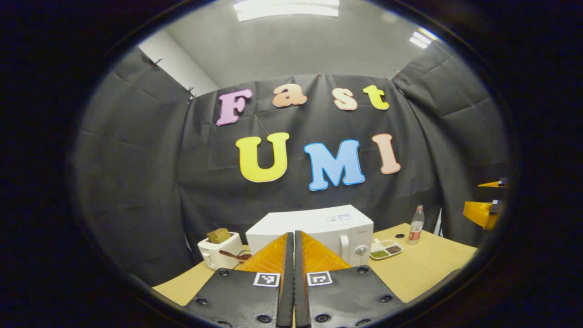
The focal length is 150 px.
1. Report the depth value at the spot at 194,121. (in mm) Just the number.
974
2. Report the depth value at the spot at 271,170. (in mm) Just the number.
899
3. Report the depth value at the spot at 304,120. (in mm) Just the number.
969
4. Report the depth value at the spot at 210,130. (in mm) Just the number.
983
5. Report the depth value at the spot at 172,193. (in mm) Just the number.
723
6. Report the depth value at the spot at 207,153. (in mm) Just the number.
920
